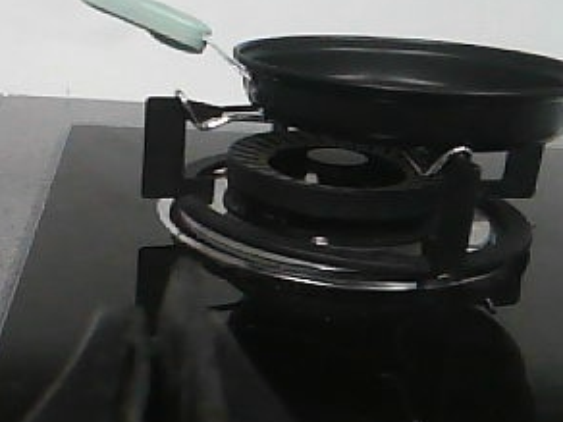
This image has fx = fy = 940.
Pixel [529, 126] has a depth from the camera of 40 cm.
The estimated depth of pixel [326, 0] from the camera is 73 cm.
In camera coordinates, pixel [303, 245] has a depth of 41 cm.
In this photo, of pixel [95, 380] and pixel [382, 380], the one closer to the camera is pixel [95, 380].
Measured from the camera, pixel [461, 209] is 40 cm away.
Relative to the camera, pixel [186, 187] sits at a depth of 45 cm.
